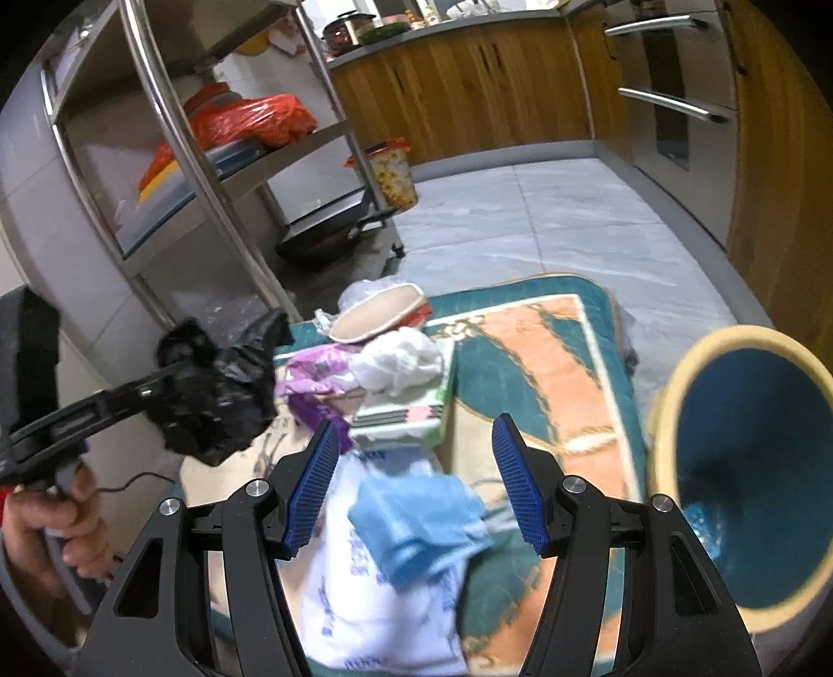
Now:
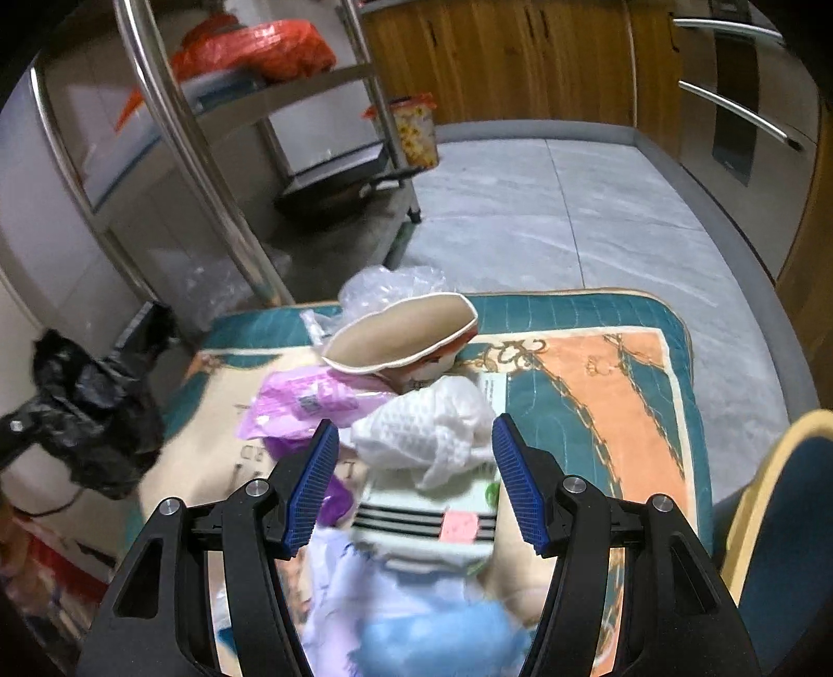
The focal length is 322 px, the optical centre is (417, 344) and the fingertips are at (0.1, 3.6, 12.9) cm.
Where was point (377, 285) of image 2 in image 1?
[363, 290]
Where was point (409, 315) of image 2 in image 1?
[382, 301]
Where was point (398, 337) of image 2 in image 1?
[375, 315]
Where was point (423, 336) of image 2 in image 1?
[391, 312]
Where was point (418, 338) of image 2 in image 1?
[388, 314]
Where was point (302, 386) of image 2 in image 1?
[317, 356]
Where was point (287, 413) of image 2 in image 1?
[307, 377]
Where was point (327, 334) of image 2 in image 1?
[331, 322]
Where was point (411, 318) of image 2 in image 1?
[383, 303]
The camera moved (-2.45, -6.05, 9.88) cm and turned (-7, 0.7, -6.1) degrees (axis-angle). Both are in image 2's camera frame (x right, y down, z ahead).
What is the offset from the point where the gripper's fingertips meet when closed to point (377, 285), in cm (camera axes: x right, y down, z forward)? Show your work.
Same point in image 1: (363, 290)
Lens distortion: small
Without the rotation = (363, 290) rotated by (7, -0.7, 6.1) degrees = (366, 243)
Shift in y = 243 − 285 = -42 px
Pixels from centre = 243 − 344 = -101 px
Depth = (focal length × move down − pixels from centre × move ahead) ÷ shift = (322 × (-6.05) − (-101) × 9.88) ÷ (-42) = (-1948.1 − (-997.88)) ÷ (-42) = -950.22 ÷ (-42) = 22.6 cm
Right of the camera = (x − centre x) × depth ÷ focal length = (377 − 417) × 22.6 ÷ 322 = -2.8 cm
Down from the camera = (y − centre y) × depth ÷ focal length = (285 − 344) × 22.6 ÷ 322 = -4.1 cm
From the fingertips = (right, down, depth) − fingertips = (-2.8, -4.1, 22.6) − (0.1, 3.6, 12.9) = (-2.9, -7.7, 9.7) cm
Between the fingers? no
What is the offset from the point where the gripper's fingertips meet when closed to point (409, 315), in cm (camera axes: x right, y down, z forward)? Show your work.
Same point in image 1: (382, 301)
Lens distortion: small
Without the rotation = (382, 301) rotated by (7, -0.7, 6.1) degrees = (384, 256)
Shift in y = 256 − 315 = -59 px
Pixels from centre = 256 − 344 = -88 px
Depth = (focal length × move down − pixels from centre × move ahead) ÷ shift = (322 × (-6.05) − (-88) × 9.88) ÷ (-59) = (-1948.1 − (-869.44)) ÷ (-59) = -1078.66 ÷ (-59) = 18.3 cm
Right of the camera = (x − centre x) × depth ÷ focal length = (409 − 417) × 18.3 ÷ 322 = -0.5 cm
Down from the camera = (y − centre y) × depth ÷ focal length = (315 − 344) × 18.3 ÷ 322 = -1.6 cm
From the fingertips = (right, down, depth) − fingertips = (-0.5, -1.6, 18.3) − (0.1, 3.6, 12.9) = (-0.6, -5.2, 5.4) cm
Between the fingers? no
